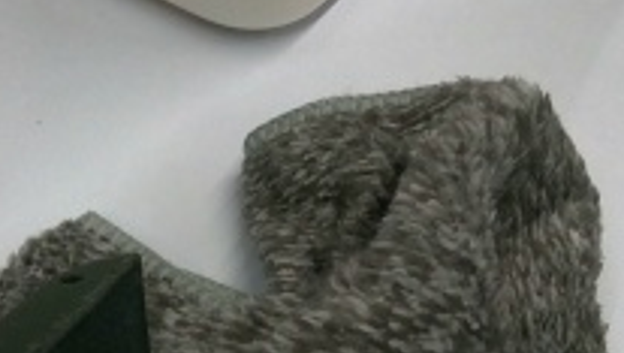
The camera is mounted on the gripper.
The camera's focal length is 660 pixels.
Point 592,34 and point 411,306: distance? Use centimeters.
approx. 19.0 centimeters
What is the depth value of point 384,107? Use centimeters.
approx. 18.0 centimeters
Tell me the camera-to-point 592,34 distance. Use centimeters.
approx. 25.0 centimeters
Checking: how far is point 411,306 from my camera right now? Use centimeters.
approx. 10.2 centimeters
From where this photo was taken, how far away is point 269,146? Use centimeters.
approx. 17.7 centimeters
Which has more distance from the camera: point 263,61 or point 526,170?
point 263,61
